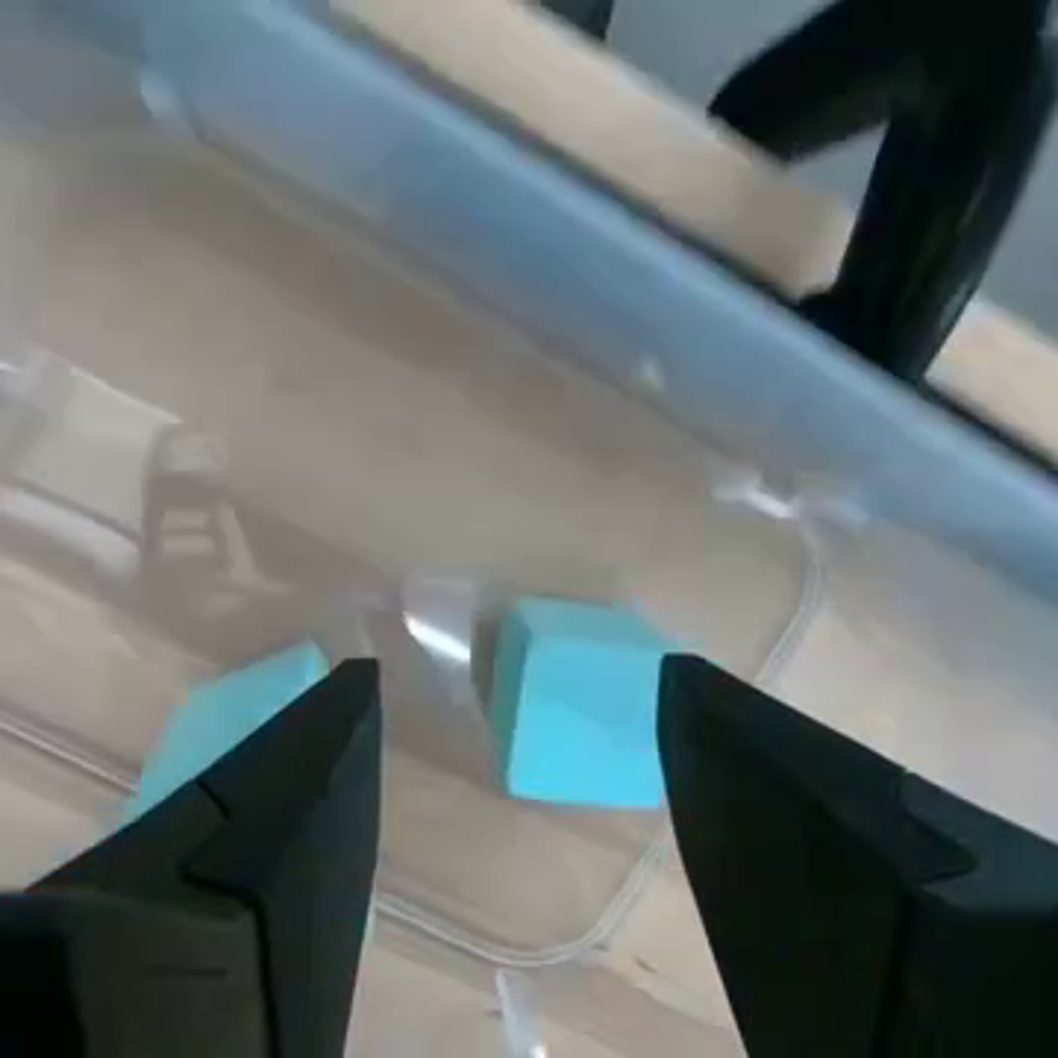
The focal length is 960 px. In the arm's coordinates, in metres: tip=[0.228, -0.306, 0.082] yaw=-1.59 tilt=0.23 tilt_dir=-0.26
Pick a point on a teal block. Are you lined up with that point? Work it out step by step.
Teal block: at (583, 650)
Spot straight below the gripper: (468, 563)
Error right in the picture ≈ 0.017 m
Error up in the picture ≈ -0.010 m
Picture right, in the arm's axes = (cos(yaw), sin(yaw)) = (cos(-1.59), sin(-1.59)) = (-0.019, -1.000)
Picture up, in the arm's axes = (-sin(yaw), cos(yaw)) = (1.000, -0.019)
Move = error right * picture right + error up * picture up = 0.017 * (-0.019, -1.000) + (-0.010) * (1.000, -0.019) = (-0.010, -0.017) m
Goal = tip + move = (0.228, -0.306) + (-0.010, -0.017) = (0.218, -0.323) m
Length of the move = sqrt((-0.010)^2 + (-0.017)^2) = 0.01972 m
Lined up (within 0.02 m)? 0.01972 < 0.02, so yes
